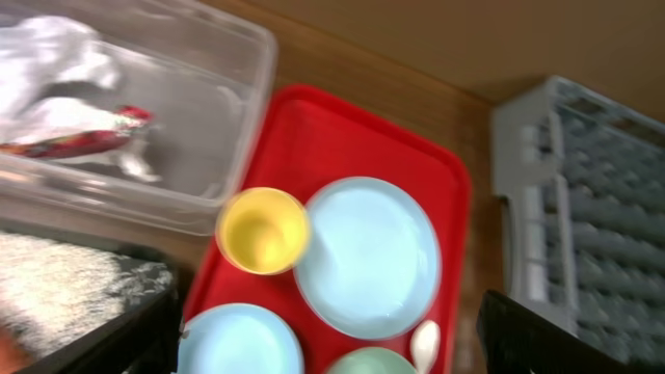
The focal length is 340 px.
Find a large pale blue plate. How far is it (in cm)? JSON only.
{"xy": [368, 270], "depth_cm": 40.3}
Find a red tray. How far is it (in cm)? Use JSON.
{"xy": [326, 141], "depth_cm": 43.5}
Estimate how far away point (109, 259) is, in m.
0.318
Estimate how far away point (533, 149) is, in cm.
47.2
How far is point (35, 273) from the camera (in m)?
0.296
